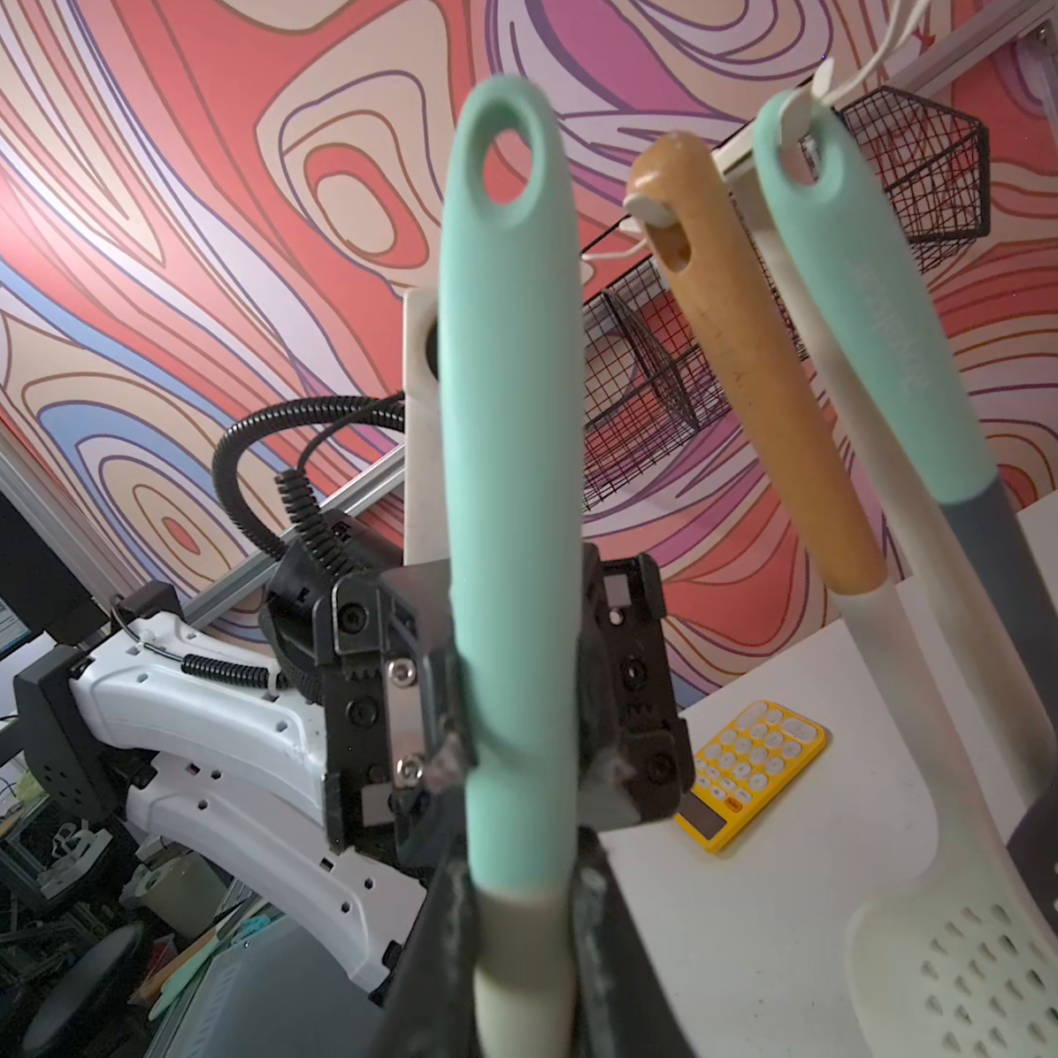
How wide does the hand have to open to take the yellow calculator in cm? Something like 7.4 cm.
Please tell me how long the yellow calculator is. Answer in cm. 14.0 cm, roughly.
